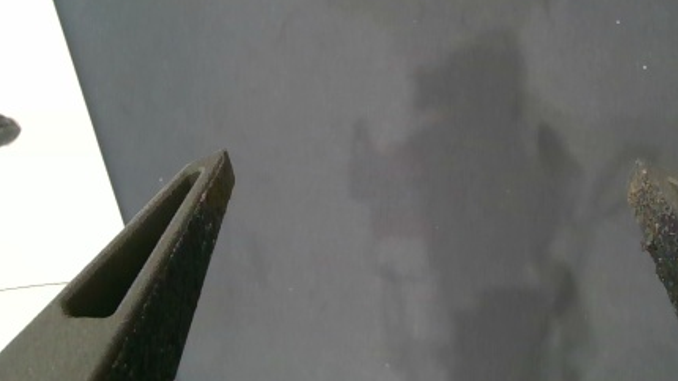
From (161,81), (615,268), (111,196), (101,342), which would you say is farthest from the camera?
(111,196)

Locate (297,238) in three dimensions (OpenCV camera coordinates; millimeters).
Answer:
(-26, 31, 334)

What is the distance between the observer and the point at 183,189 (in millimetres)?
110

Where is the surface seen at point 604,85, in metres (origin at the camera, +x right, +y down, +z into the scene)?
(0.144, -0.057, 0.263)

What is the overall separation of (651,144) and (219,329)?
300 millimetres

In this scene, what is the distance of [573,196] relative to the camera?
0.931 ft

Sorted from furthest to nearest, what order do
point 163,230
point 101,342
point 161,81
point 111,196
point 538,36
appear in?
point 111,196 → point 161,81 → point 538,36 → point 163,230 → point 101,342

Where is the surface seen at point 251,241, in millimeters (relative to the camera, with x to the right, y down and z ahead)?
(-56, 33, 342)

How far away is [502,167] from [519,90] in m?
0.045

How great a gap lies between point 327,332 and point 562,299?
154 millimetres

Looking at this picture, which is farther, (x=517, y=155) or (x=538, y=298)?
(x=538, y=298)

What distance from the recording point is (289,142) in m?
0.317

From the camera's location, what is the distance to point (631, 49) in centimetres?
25.5

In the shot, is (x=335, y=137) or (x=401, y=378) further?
(x=401, y=378)

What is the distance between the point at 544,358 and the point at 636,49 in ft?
0.634

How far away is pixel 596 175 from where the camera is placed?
0.277 meters

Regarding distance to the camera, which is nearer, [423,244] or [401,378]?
[423,244]

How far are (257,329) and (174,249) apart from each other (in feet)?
0.923

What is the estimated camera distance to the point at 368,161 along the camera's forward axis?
308 mm

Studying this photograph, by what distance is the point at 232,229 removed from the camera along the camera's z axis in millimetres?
343

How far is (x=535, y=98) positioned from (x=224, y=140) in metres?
0.188

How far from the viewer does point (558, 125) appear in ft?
0.902

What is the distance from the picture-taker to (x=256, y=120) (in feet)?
1.044
